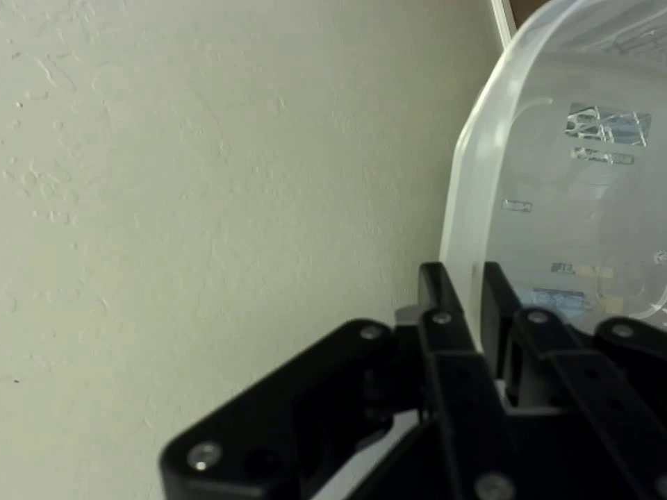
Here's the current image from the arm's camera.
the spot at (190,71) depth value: 42.1 cm
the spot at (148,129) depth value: 38.1 cm
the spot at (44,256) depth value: 31.0 cm
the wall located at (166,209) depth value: 37.5 cm
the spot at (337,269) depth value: 49.2 cm
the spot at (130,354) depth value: 33.0 cm
